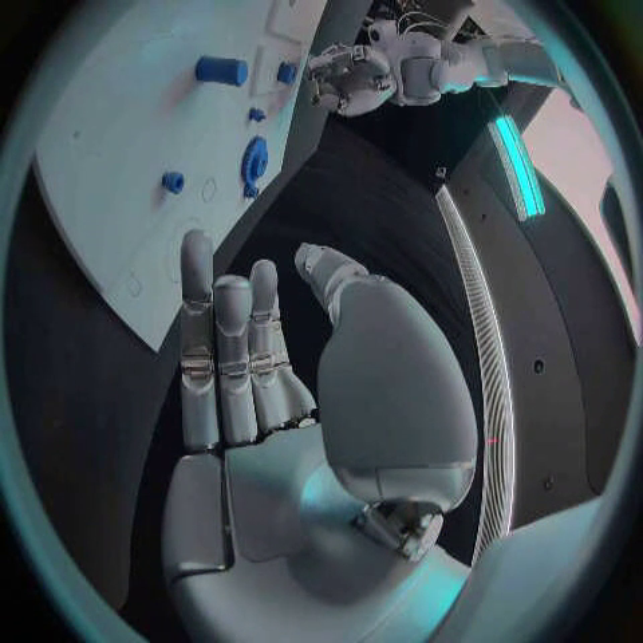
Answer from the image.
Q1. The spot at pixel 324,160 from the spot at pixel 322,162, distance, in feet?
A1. 0.2 ft.

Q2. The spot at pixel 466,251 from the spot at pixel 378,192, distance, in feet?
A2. 4.2 ft.

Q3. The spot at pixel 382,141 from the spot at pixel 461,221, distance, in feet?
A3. 4.3 ft.

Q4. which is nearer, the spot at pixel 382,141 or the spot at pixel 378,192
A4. The spot at pixel 378,192.

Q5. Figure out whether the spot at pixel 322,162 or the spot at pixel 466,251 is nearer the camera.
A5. The spot at pixel 322,162.

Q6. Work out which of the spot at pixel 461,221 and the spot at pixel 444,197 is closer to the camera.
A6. The spot at pixel 461,221.

